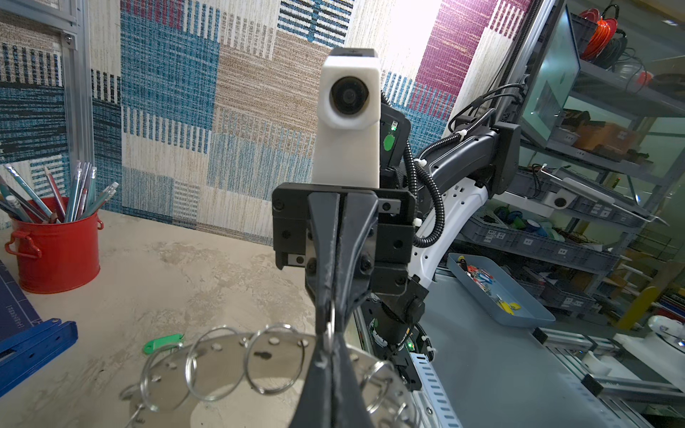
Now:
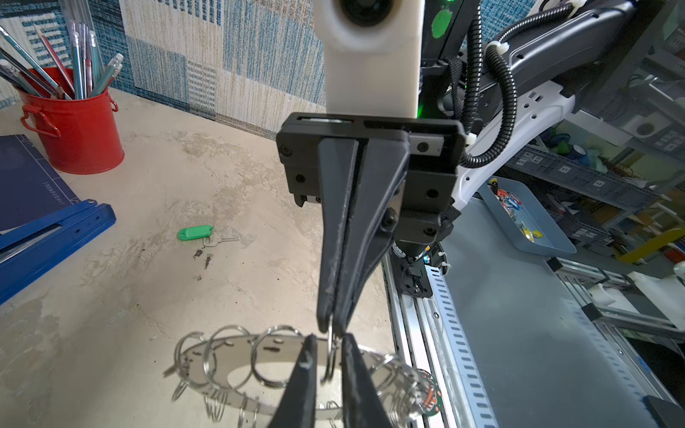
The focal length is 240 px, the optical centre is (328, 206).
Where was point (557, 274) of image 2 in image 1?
[546, 346]
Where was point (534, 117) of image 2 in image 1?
[462, 203]
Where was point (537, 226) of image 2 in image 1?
[513, 298]
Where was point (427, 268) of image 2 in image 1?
[413, 355]
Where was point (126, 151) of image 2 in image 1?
[102, 266]
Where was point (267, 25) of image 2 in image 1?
[246, 151]
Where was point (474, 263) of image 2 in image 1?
[460, 344]
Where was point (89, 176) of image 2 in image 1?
[58, 294]
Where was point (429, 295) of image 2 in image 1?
[419, 387]
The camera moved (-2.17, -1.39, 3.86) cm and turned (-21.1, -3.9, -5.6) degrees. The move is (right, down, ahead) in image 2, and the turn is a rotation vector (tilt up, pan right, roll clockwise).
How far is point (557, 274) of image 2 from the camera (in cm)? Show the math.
Match in image 1: (546, 346)
Lens distortion: small, but non-square pixels can throw off triangulation
Estimated depth ~ 63.4 cm
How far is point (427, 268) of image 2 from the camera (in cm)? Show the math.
Match in image 1: (413, 355)
Lens distortion: small, but non-square pixels can throw off triangulation
Estimated depth ~ 49.3 cm
